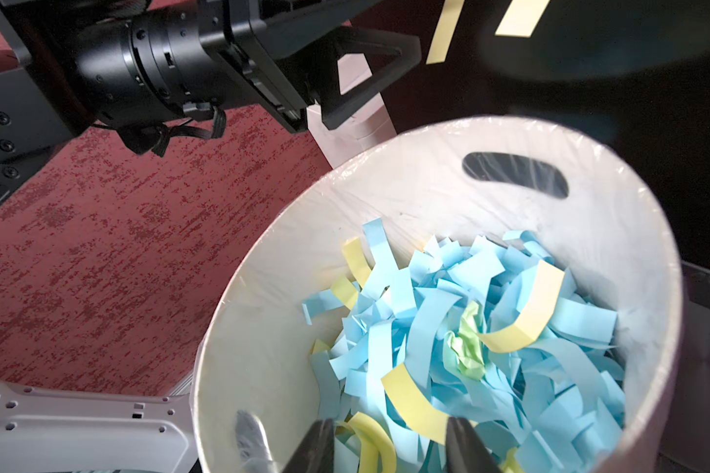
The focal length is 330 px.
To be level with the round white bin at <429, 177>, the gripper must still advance 9.2 inches.
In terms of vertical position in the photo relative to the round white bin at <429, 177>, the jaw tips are further down.
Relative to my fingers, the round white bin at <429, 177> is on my right.
